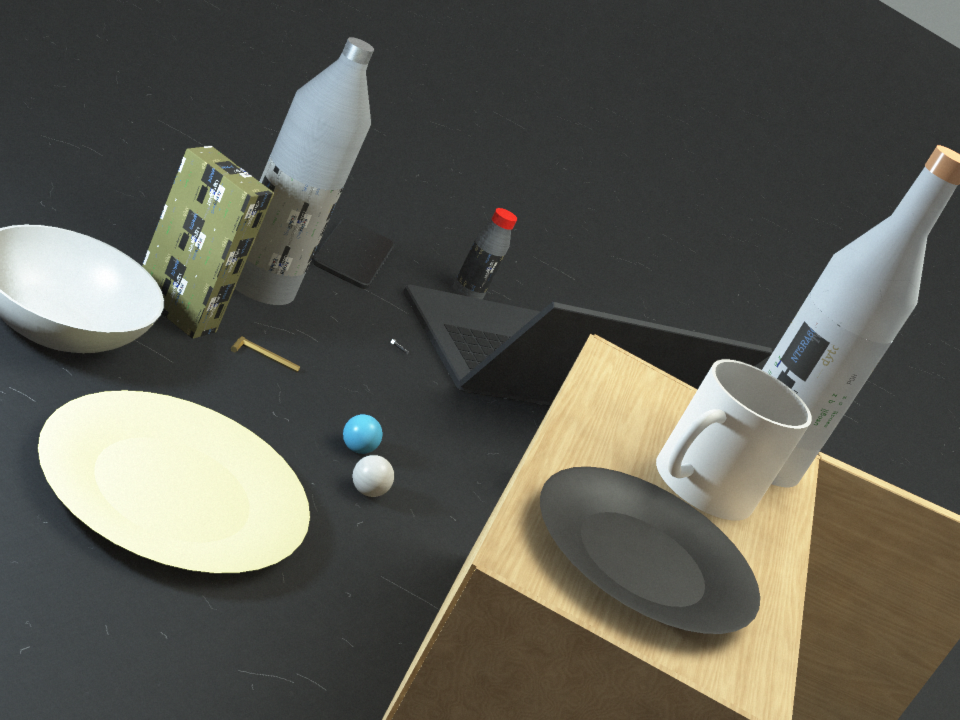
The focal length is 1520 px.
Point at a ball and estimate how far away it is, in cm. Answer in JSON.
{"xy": [373, 476], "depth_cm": 146.4}
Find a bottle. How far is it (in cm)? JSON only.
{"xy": [308, 174], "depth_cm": 164.7}
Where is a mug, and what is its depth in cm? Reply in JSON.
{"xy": [733, 440], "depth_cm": 114.3}
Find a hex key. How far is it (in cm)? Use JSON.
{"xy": [264, 353], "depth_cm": 162.3}
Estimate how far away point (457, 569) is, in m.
1.451
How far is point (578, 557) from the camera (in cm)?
101.3
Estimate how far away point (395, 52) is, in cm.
269.4
